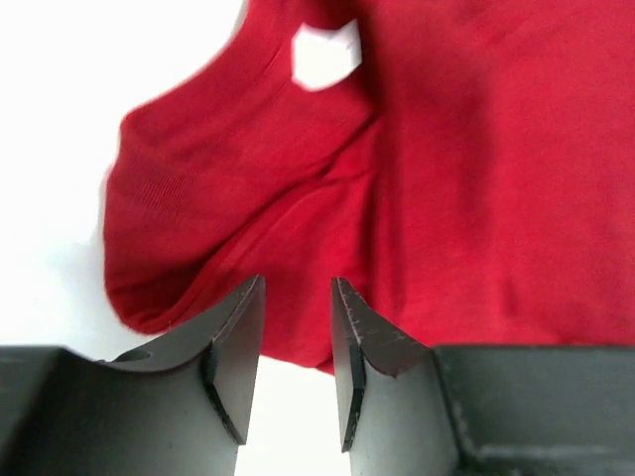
Input: How do point (x=331, y=421) and point (x=391, y=163) compare, which is closer to the camera?
1: point (x=391, y=163)
2: point (x=331, y=421)
Output: 1
Input: What is the distance between point (x=148, y=52) and point (x=331, y=421), measured point to point?
1: 8.4 inches
2: 11.9 inches
3: 16.7 inches
Output: 1
Input: Tell me how far it is between point (x=199, y=237) and point (x=304, y=393).
1: 9.5 inches
2: 20.6 inches
3: 44.8 inches
4: 4.3 inches
Output: 4
Input: how far apart point (x=311, y=194) and point (x=391, y=163)
1: 1.8 inches
2: 3.0 inches
Output: 1
Input: What's the distance from my viewpoint to point (x=311, y=194)?
1: 6.9 inches
2: 3.6 inches
Output: 1
